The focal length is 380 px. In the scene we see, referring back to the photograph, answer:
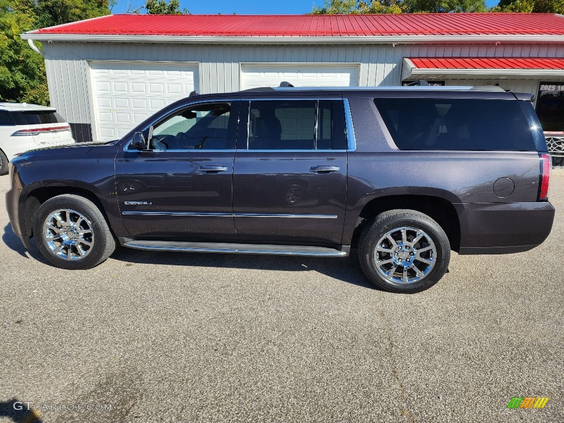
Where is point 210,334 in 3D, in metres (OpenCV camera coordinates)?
(-0.56, 0.96, 3.01)

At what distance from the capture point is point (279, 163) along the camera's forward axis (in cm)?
375

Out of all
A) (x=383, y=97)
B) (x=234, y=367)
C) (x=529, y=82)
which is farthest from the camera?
(x=529, y=82)

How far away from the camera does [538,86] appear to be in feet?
38.1

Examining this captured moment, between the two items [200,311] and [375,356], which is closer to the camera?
[375,356]

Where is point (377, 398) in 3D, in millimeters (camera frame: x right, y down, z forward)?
(582, 1138, 2338)

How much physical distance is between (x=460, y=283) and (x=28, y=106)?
10.3 metres

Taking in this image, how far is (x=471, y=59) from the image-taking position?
1093 centimetres

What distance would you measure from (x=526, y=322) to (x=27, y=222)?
511 centimetres

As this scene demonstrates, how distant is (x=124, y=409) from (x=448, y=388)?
1975mm

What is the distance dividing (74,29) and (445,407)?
13.7m

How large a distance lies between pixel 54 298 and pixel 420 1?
108 ft

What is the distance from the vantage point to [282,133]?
391 centimetres

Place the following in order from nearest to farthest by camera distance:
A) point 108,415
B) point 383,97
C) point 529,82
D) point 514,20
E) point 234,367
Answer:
1. point 108,415
2. point 234,367
3. point 383,97
4. point 529,82
5. point 514,20

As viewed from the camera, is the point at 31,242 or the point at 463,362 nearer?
the point at 463,362

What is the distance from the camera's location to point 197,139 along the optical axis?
4.02 meters

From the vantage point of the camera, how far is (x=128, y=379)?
2.48 metres

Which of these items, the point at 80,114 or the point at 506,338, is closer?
the point at 506,338

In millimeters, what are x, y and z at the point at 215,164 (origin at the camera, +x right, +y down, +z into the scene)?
(-667, -464, 3830)

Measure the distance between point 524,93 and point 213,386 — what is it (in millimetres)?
3775

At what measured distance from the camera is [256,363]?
2.65 metres

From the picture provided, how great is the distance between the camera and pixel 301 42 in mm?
10875

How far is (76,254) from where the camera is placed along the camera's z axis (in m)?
4.25
